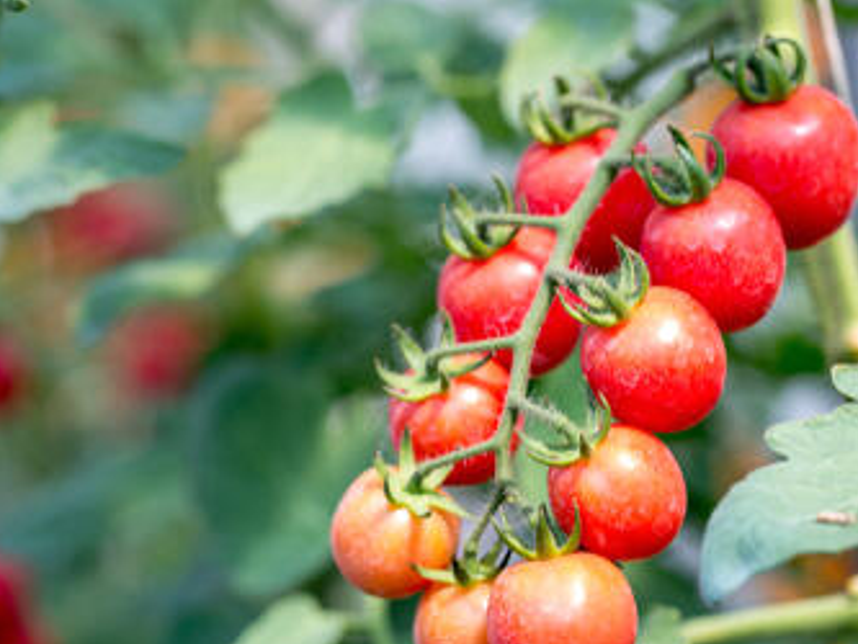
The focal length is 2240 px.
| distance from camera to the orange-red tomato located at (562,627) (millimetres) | 390 |
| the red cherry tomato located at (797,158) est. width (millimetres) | 31 |
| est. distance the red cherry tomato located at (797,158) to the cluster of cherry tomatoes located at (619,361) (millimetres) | 60 |
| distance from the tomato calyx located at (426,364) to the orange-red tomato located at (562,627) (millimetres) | 59 |
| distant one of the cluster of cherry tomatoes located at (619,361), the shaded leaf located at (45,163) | shaded leaf |
